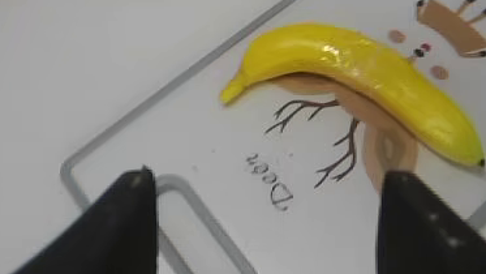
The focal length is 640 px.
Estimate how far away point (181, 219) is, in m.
0.44
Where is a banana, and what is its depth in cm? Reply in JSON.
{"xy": [343, 55], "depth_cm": 45.6}
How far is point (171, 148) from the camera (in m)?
0.47
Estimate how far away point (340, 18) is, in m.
0.51
